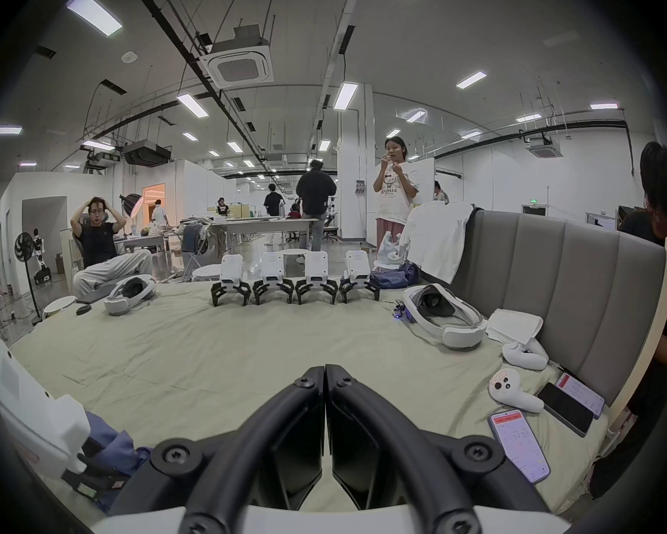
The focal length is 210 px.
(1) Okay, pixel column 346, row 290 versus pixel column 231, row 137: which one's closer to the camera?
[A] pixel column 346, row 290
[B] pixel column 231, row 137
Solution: [A] pixel column 346, row 290
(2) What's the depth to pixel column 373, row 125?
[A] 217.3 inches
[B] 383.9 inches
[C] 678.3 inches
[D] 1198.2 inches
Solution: [A] 217.3 inches
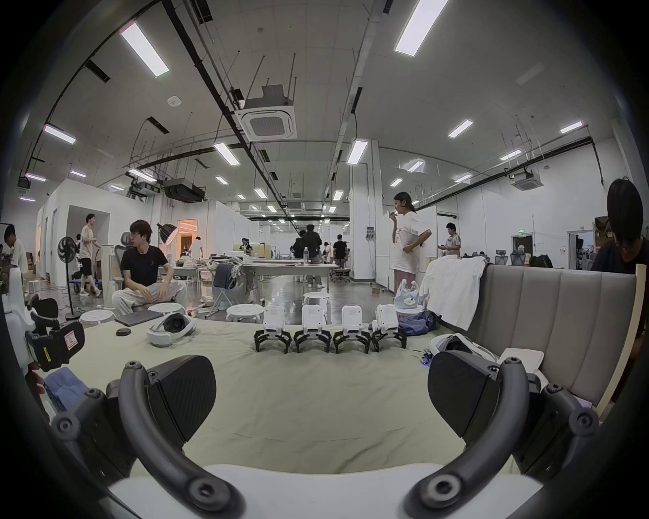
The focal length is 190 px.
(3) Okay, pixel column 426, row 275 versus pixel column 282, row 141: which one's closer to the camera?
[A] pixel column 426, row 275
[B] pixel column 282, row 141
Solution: [A] pixel column 426, row 275
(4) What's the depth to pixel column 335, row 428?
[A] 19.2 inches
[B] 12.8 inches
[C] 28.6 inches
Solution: [B] 12.8 inches
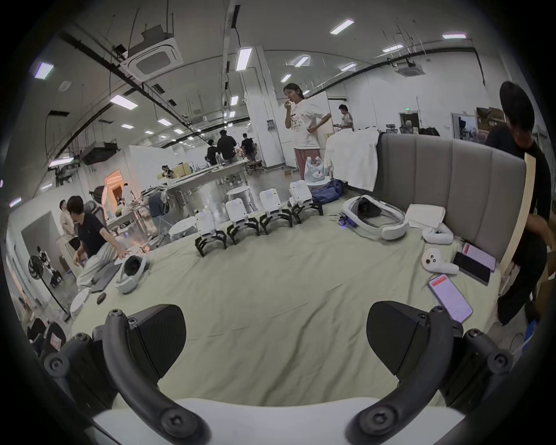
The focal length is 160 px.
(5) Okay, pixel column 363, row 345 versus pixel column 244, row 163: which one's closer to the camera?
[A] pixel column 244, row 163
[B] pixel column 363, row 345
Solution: [B] pixel column 363, row 345
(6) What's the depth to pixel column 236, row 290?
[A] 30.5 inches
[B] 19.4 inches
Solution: [B] 19.4 inches
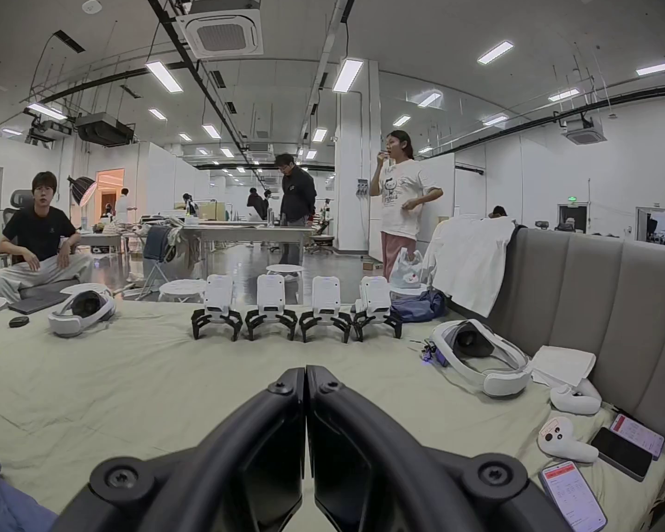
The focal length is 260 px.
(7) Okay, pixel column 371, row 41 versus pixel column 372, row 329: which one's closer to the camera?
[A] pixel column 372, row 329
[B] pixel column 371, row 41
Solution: [A] pixel column 372, row 329
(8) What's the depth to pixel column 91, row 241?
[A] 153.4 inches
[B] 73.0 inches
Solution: [B] 73.0 inches
